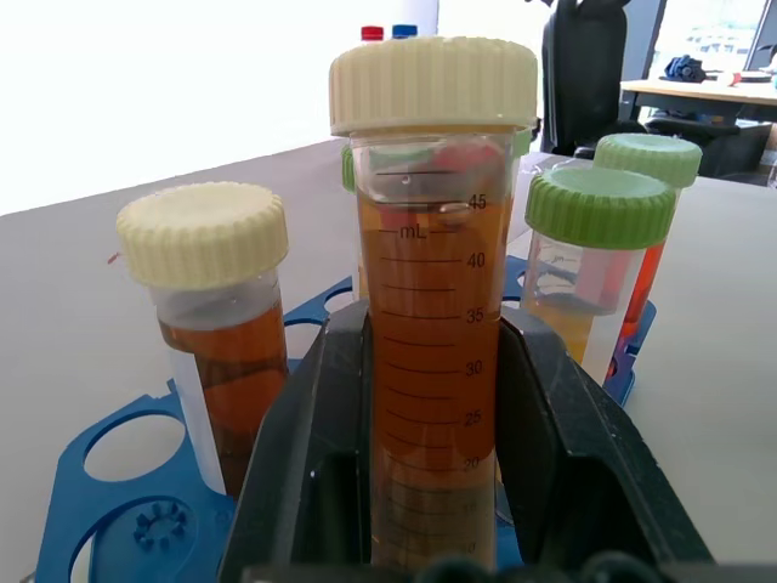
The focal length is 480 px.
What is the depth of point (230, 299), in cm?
10.7
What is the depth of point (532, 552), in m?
0.07
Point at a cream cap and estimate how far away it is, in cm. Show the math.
Pixel: (209, 236)
Endpoints: (123, 247), (284, 225)
Apparent size = √((284 − 123)² + (247 − 225)²) = 162 px
Physical size ≈ 3.6 cm
Distance = focal length × physical size / apparent size = 480 × 3.6 / 162 = 10.7 cm
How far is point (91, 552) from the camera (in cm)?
12.5
